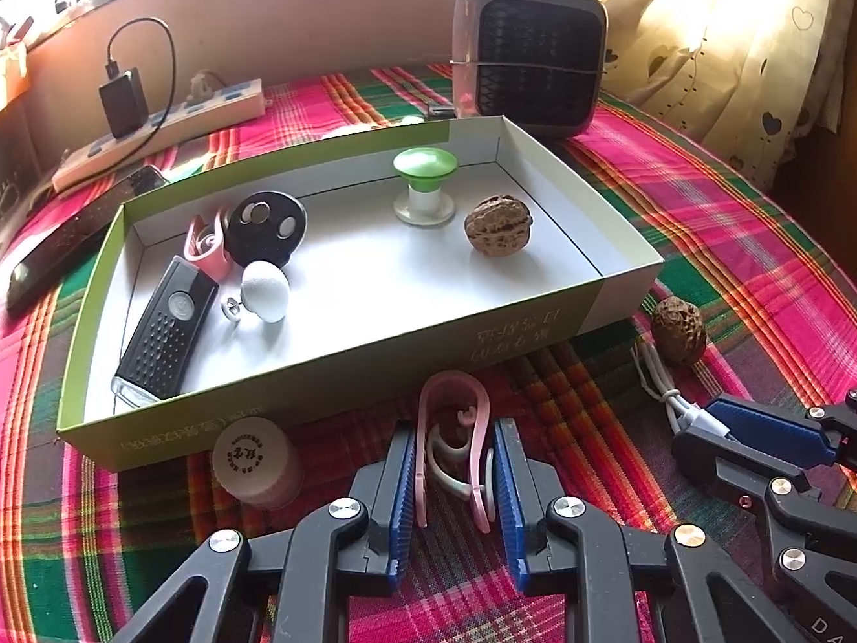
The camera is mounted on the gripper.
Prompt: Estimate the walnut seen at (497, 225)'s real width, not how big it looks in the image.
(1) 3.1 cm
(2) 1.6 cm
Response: 1

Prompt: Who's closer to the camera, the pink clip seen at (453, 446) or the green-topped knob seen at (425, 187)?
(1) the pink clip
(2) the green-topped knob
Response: 1

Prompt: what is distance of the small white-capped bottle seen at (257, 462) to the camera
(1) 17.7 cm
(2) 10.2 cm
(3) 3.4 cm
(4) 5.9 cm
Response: 2

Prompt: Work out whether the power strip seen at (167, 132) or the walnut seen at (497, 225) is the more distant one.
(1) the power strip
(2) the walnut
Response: 1

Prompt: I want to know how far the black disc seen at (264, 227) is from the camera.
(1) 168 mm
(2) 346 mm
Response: 1

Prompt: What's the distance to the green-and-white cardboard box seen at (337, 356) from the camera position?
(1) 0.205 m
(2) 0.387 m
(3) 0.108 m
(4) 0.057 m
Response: 3

